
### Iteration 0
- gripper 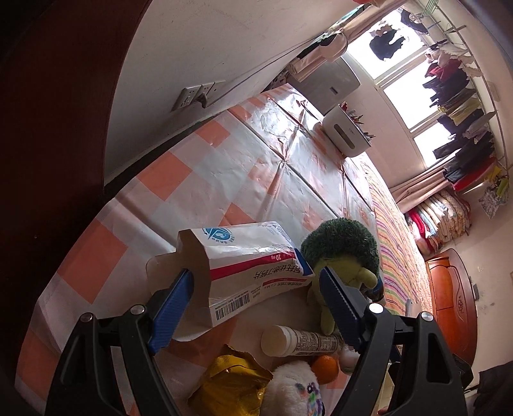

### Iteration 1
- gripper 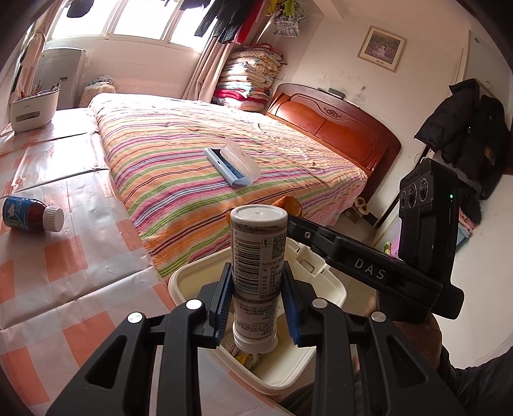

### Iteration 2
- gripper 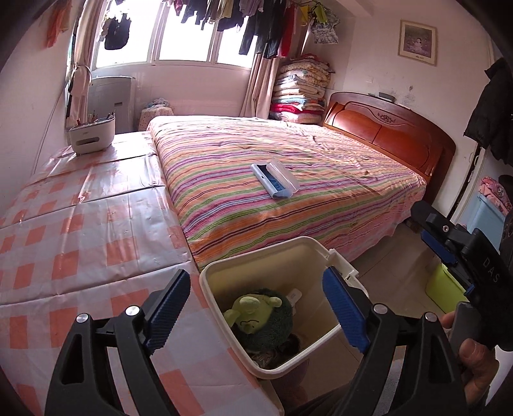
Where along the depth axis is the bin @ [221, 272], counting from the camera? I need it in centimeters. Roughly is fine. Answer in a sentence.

From where the picture was taken, the bin @ [221, 272] is about 27 centimetres away.

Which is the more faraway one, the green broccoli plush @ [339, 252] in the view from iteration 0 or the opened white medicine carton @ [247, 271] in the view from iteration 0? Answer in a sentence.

Of the green broccoli plush @ [339, 252] in the view from iteration 0 and the opened white medicine carton @ [247, 271] in the view from iteration 0, the more distant from the viewpoint is the green broccoli plush.

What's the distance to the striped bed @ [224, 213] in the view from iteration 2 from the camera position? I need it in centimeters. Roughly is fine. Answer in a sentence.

The depth of the striped bed @ [224, 213] in the view from iteration 2 is 37 centimetres.

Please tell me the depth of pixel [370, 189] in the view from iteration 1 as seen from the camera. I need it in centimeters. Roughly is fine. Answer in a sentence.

The camera sees pixel [370, 189] in the view from iteration 1 at a depth of 183 centimetres.

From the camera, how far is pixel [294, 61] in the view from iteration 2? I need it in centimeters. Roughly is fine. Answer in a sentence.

Relative to the camera, pixel [294, 61] in the view from iteration 2 sits at a depth of 210 centimetres.

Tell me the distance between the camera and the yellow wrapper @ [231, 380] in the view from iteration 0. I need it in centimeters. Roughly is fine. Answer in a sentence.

As far as I can tell, the yellow wrapper @ [231, 380] in the view from iteration 0 is 9 centimetres from the camera.

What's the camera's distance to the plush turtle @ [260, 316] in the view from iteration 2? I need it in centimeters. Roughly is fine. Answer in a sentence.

From the lens, the plush turtle @ [260, 316] in the view from iteration 2 is about 25 centimetres away.

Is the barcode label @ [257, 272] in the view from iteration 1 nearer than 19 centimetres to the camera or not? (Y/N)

Y

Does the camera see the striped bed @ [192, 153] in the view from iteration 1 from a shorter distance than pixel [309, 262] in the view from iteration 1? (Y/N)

N

